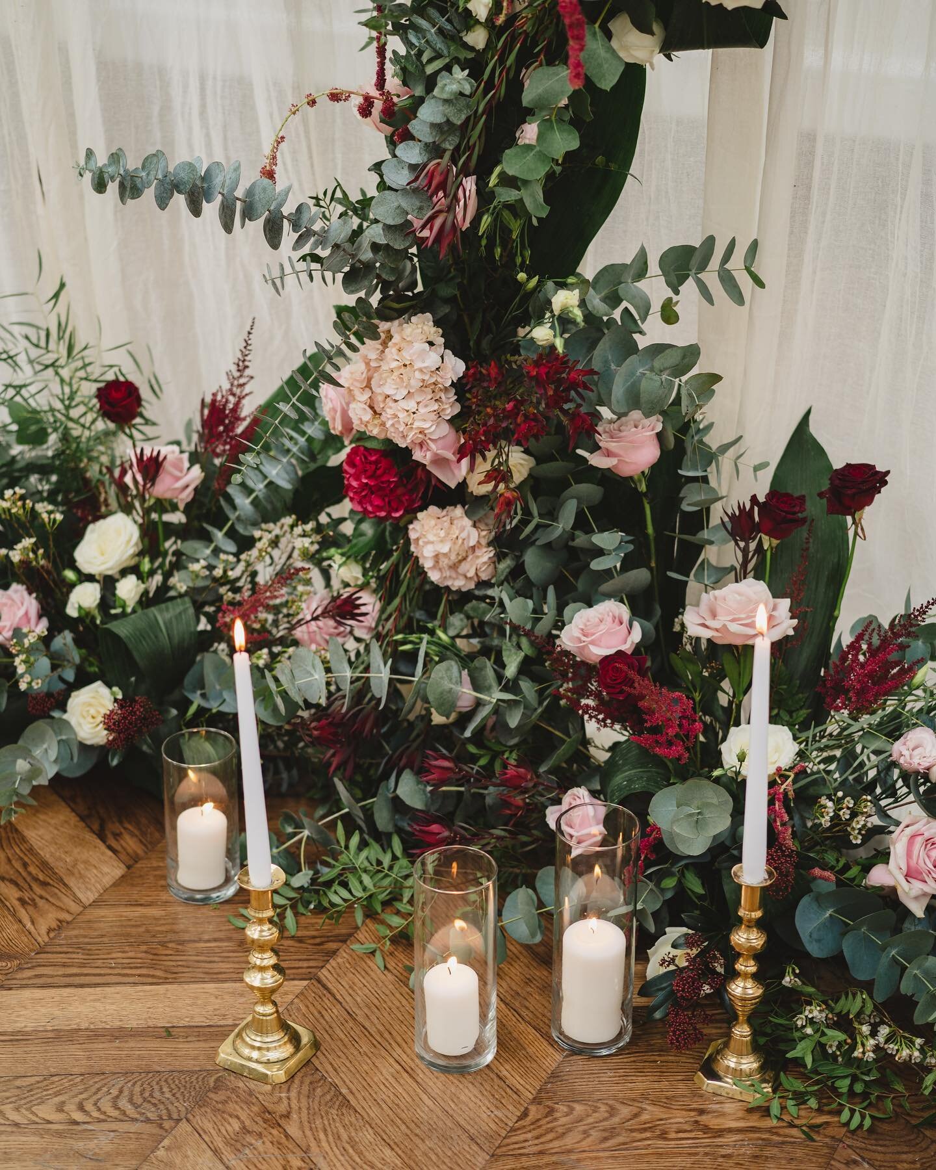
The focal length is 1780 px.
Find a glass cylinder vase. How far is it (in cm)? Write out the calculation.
Position in the image: (595, 928)
Opposite edges: (590, 1054), (599, 804)
Span in the image = √((599 - 590)² + (1054 - 804)²) = 250 px
True span ≈ 19.8 cm
Distance from the camera = focal length · true span / span in the image = 1780 · 19.8 / 250 = 141.0 cm
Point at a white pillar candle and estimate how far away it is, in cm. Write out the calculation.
Position in the image: (757, 760)
Opposite edges: (753, 883), (762, 605)
Span in the image = √((762 - 753)² + (883 - 605)²) = 278 px
True span ≈ 20.3 cm
Distance from the camera = focal length · true span / span in the image = 1780 · 20.3 / 278 = 130.0 cm
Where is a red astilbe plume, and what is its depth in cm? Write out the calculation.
Position in the image: (626, 702)
Opposite edges: (523, 632), (694, 740)
Span in the image = √((694 - 523)² + (740 - 632)²) = 202 px
True span ≈ 16.5 cm
Distance from the camera = focal length · true span / span in the image = 1780 · 16.5 / 202 = 145.4 cm
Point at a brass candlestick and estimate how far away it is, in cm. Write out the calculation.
Position in the image: (742, 1000)
Opposite edges: (728, 1095), (767, 866)
Span in the image = √((767 - 728)² + (1095 - 866)²) = 232 px
True span ≈ 18.0 cm
Distance from the camera = focal length · true span / span in the image = 1780 · 18.0 / 232 = 138.1 cm
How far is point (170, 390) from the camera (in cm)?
203.1
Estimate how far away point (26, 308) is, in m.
2.013
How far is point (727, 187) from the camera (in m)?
1.582
